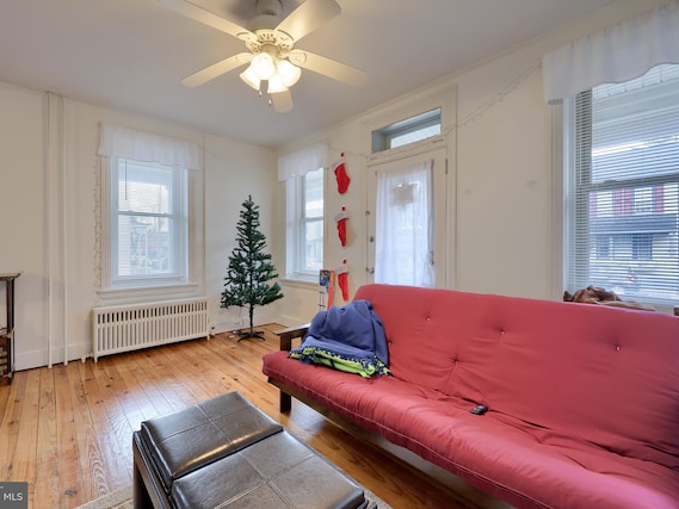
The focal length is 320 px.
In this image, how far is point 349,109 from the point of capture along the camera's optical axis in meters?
3.31

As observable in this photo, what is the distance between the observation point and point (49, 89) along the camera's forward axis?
9.19ft

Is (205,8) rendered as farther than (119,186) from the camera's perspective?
No

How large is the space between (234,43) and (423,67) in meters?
1.46

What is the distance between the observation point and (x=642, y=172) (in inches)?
78.2

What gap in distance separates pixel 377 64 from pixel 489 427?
8.32 ft

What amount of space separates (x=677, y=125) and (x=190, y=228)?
14.0ft

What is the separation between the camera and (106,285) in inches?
129

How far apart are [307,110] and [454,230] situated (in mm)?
1947

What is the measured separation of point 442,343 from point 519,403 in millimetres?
470

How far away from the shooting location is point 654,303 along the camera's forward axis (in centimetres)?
194

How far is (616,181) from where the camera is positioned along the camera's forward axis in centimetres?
206

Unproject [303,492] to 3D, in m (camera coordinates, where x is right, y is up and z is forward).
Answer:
(-0.11, -0.70, 0.93)

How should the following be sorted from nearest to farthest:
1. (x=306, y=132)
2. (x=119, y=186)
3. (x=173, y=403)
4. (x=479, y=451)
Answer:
(x=479, y=451) → (x=173, y=403) → (x=119, y=186) → (x=306, y=132)

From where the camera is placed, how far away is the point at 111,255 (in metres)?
3.30

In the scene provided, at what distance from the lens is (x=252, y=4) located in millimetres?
1748

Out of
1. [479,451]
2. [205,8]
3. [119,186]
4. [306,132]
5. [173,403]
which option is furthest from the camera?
[306,132]

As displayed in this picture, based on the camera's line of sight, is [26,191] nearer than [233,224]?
Yes

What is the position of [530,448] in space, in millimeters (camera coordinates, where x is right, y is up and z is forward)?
(694, -711, 1190)

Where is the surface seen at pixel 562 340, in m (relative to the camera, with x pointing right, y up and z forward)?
(1.03, -0.40, 1.51)

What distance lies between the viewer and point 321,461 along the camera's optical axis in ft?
3.57

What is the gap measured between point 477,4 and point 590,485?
237 centimetres

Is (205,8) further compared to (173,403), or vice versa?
(173,403)
